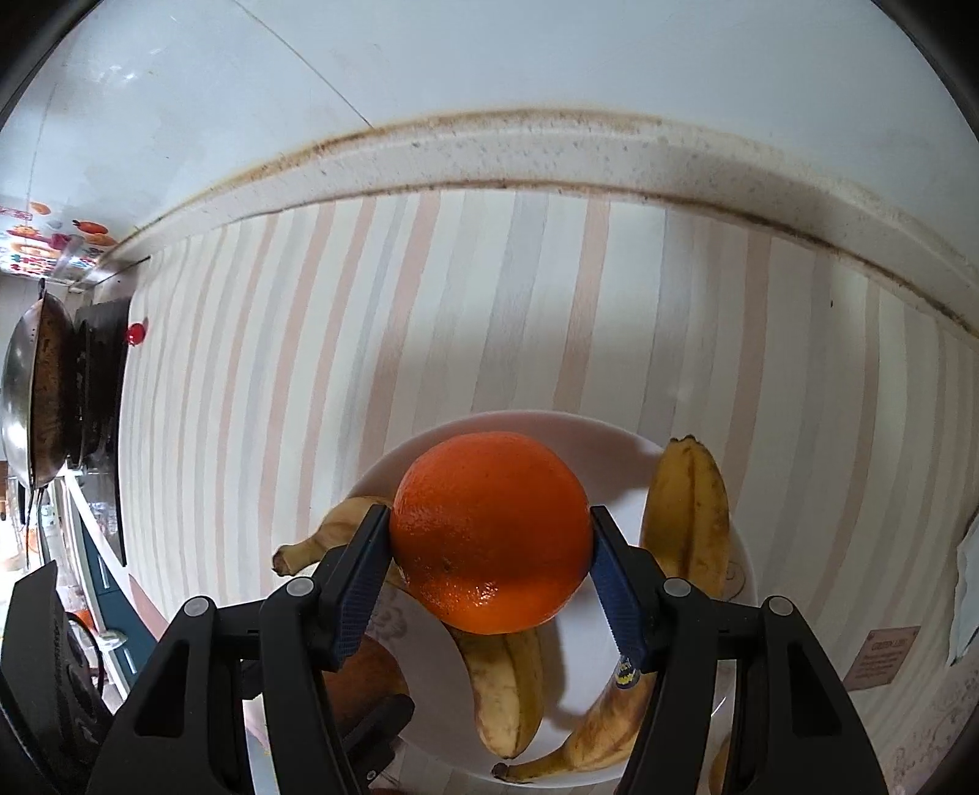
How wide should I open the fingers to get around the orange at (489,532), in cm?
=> Approx. 5.6 cm.
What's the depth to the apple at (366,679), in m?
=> Approx. 0.116 m.
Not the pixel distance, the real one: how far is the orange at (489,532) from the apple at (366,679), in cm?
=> Approx. 9.1 cm.
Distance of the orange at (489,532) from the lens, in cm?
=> Approx. 9.1 cm.
